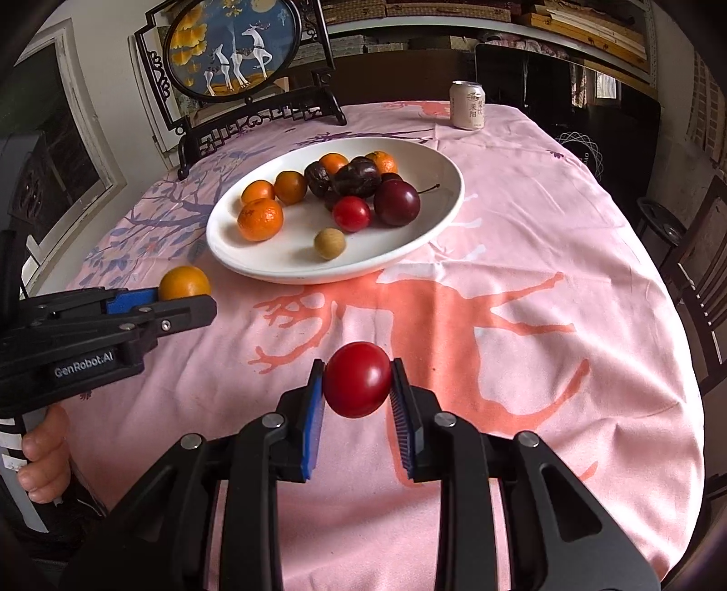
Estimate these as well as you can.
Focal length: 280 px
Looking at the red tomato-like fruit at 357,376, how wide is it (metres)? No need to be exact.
Just about 0.03 m.
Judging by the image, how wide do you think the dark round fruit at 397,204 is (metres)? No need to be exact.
Best guess: 0.04 m.
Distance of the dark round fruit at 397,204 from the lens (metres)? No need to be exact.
That's 0.22 m.
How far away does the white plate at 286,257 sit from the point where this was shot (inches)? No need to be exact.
I'd estimate 9 in.
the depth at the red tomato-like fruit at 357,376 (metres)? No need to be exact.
The depth is 0.10 m.
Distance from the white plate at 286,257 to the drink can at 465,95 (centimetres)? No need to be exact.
Roughly 41 cm.
